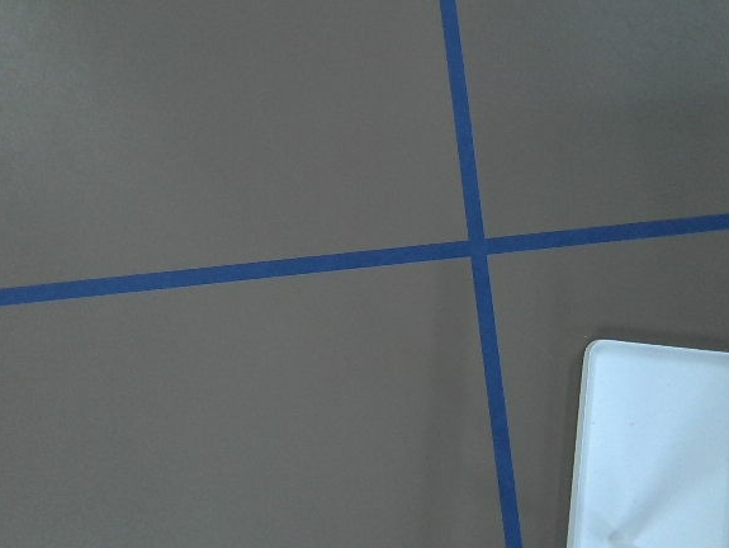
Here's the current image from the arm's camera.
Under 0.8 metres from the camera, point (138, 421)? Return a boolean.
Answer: true
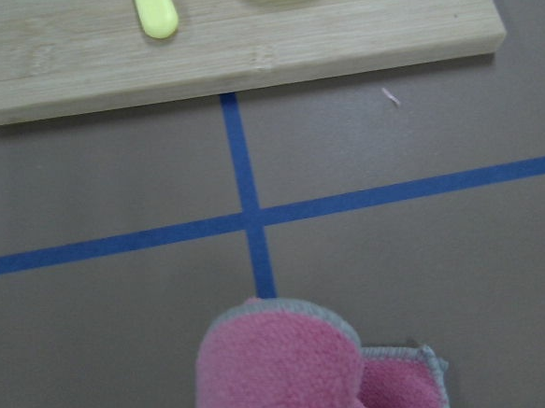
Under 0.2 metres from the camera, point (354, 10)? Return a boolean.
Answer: false
